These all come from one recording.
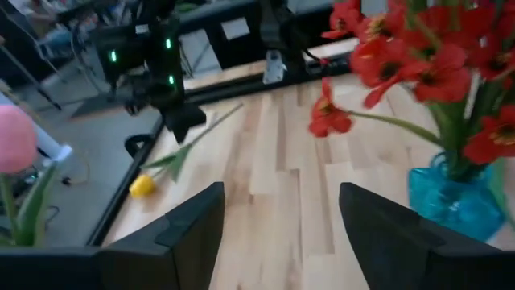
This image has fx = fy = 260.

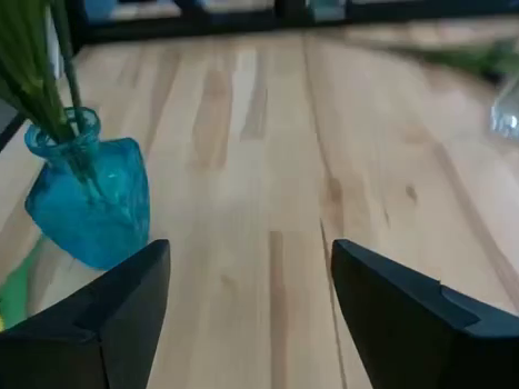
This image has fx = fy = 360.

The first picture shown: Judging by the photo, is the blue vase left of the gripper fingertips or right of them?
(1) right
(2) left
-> (1) right
